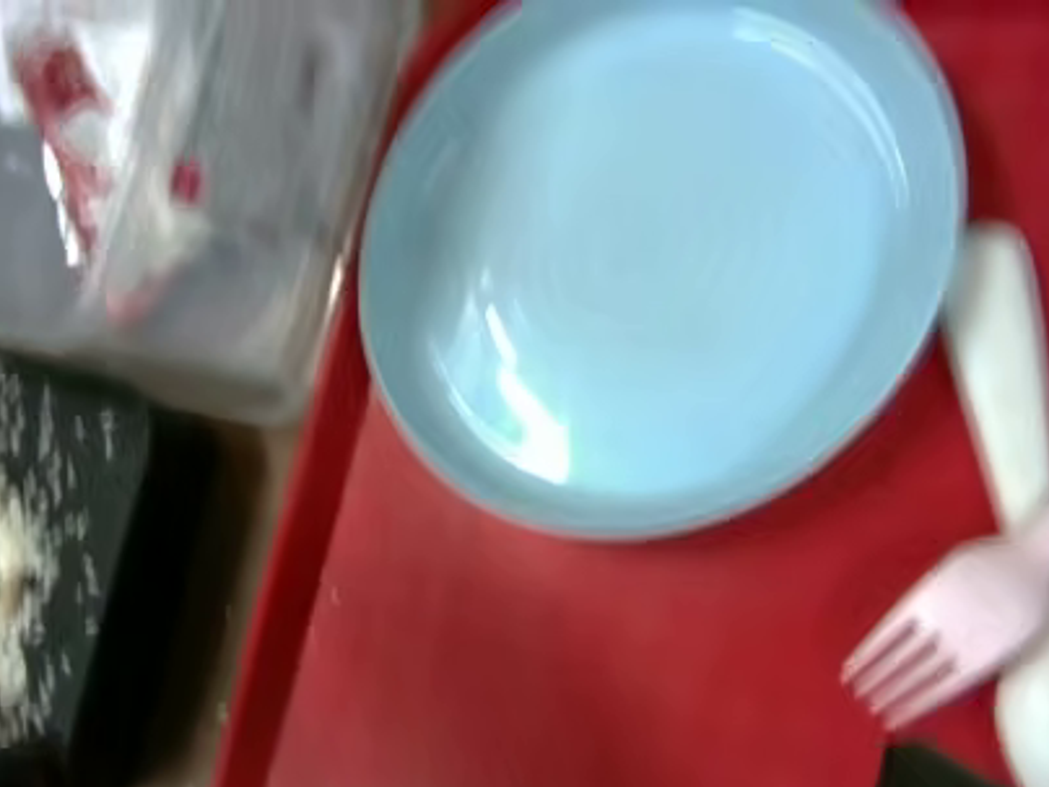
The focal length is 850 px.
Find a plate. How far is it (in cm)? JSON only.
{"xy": [668, 203], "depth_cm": 26.9}
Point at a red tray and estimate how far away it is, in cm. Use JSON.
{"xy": [559, 754], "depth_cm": 26.4}
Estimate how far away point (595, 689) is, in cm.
26.2
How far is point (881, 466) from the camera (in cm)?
23.5
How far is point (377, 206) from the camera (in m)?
0.296
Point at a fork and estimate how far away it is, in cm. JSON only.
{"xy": [974, 611], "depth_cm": 20.3}
